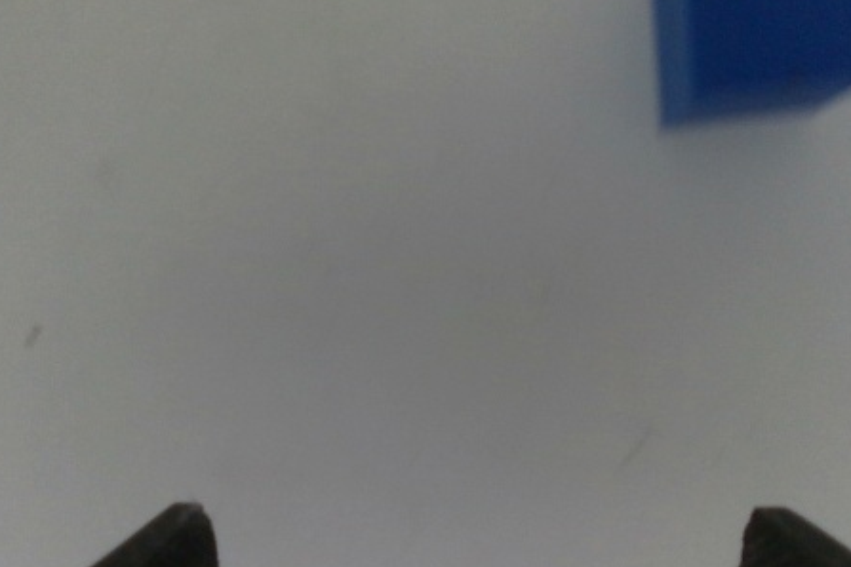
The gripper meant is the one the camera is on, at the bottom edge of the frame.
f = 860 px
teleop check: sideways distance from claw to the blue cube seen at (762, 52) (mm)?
81 millimetres right
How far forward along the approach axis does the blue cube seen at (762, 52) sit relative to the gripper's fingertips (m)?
0.141 metres
